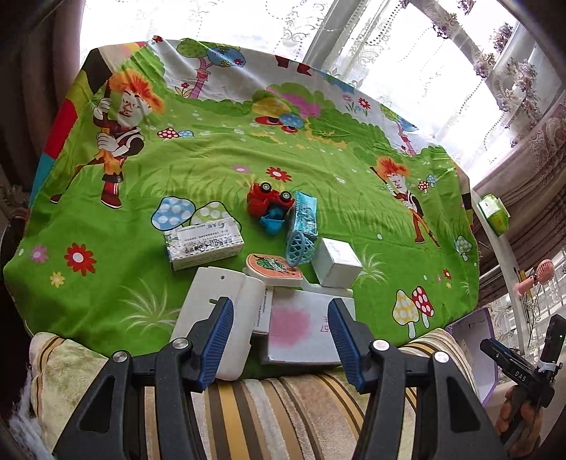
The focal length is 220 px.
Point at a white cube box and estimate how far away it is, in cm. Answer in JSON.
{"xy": [336, 265], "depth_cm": 21.1}
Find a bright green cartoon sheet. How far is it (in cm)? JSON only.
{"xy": [191, 122], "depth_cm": 32.4}
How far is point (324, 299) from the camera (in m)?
0.194
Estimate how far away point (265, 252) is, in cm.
24.1
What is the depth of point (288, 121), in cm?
42.6
